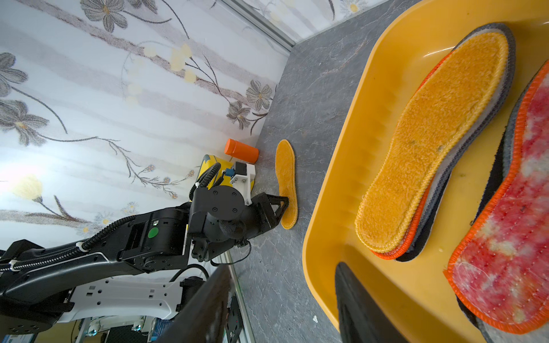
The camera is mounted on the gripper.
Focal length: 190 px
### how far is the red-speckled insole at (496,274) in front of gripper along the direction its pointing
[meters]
Approximately 0.039 m.

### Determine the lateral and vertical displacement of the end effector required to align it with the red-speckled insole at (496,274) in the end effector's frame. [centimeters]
Right by 16.9 cm; down by 5.0 cm.

